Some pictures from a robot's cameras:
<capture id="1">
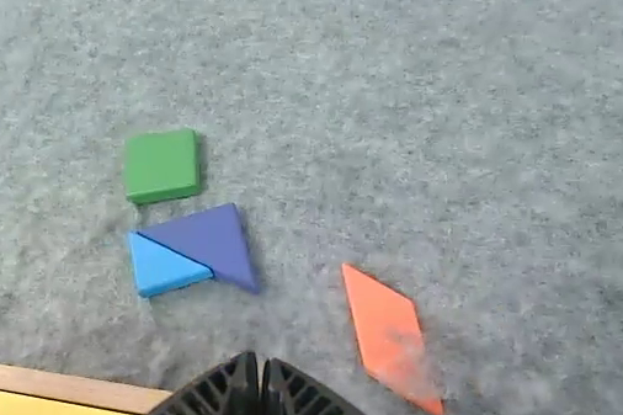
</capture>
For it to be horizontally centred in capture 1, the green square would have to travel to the right.
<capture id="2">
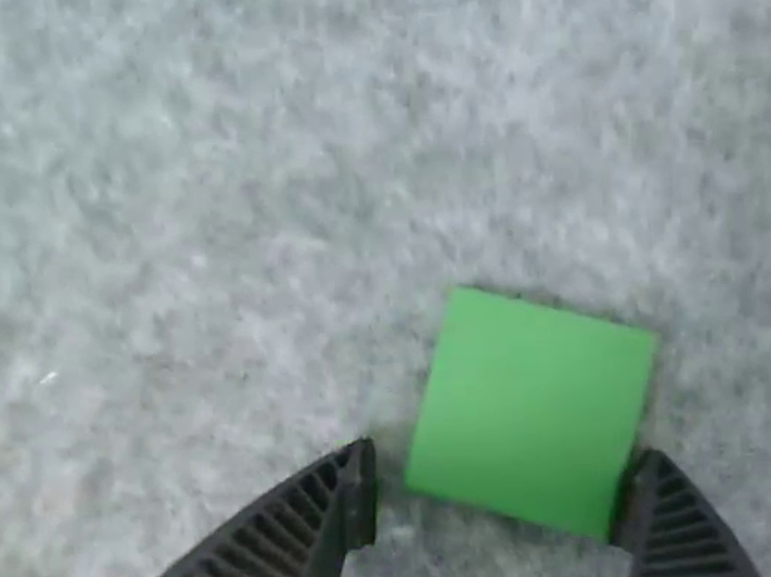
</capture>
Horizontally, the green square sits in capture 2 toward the right.
